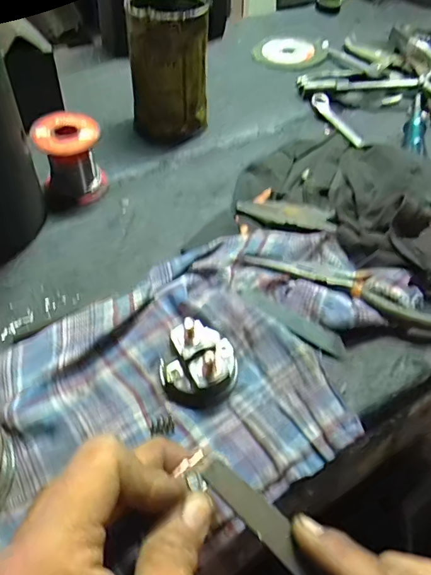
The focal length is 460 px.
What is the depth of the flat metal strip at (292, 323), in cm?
30.4
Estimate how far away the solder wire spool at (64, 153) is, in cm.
38.5
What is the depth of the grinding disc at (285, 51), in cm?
61.3
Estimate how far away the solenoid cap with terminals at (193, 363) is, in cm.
27.0
